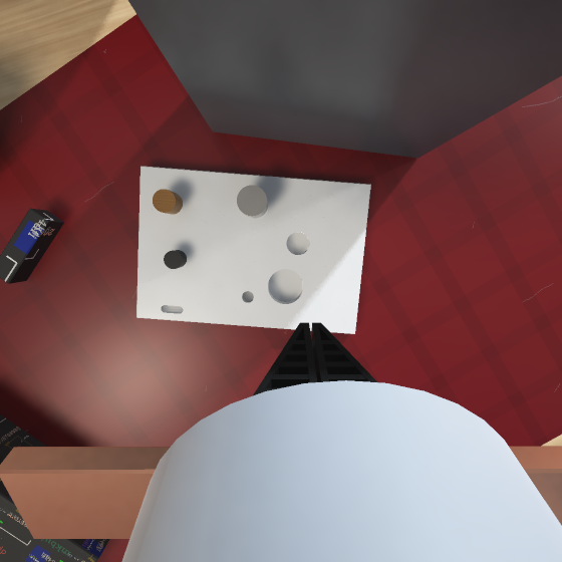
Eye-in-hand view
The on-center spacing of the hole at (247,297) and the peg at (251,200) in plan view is 69 millimetres.
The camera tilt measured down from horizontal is 83°.
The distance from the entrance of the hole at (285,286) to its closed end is 10 millimetres.
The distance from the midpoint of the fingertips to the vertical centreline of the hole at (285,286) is 6 millimetres.
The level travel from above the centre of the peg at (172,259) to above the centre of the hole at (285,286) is 83 millimetres.
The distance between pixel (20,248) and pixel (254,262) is 167 millimetres.
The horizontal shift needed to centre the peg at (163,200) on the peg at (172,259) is 41 millimetres.
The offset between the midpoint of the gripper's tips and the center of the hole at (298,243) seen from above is 32 millimetres.
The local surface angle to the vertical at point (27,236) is 90°.
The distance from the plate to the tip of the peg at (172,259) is 12 millimetres.
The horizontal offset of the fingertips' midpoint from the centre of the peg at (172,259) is 89 millimetres.
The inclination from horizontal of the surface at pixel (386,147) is 90°.
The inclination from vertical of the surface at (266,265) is 90°.
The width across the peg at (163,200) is 16 millimetres.
